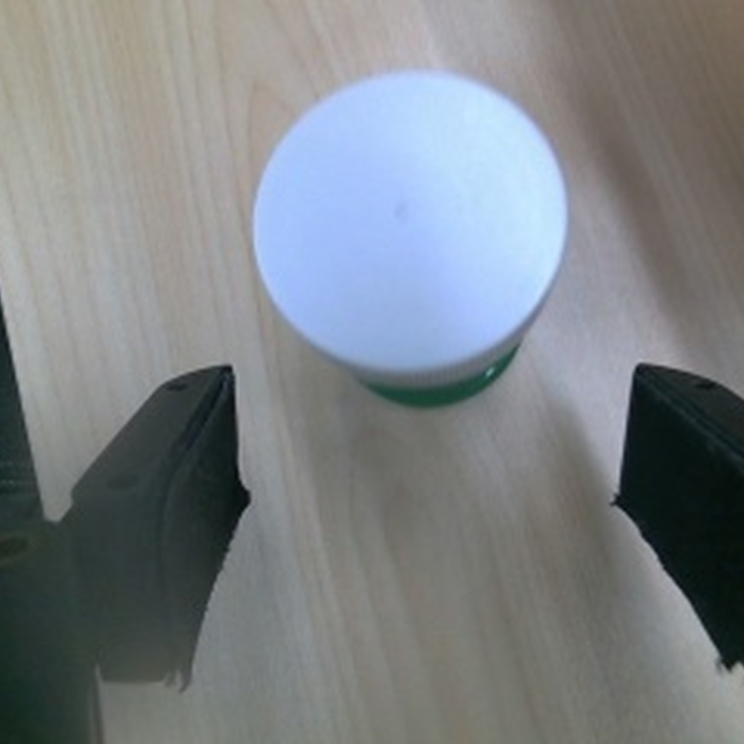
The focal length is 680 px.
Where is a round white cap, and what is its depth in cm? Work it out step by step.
Pixel: (410, 209)
Edge pixels: (325, 352), (497, 94)
Span in the image = sqrt((497 - 325)**2 + (352 - 94)**2) = 310 px
Actual span ~ 3.9 cm
Distance = focal length * actual span / span in the image = 680 * 3.9 / 310 = 8.6 cm
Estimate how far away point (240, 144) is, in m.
0.15
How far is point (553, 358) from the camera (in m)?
0.13
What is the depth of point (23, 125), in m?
0.16
